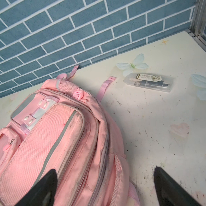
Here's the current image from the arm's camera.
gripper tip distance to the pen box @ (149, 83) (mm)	302
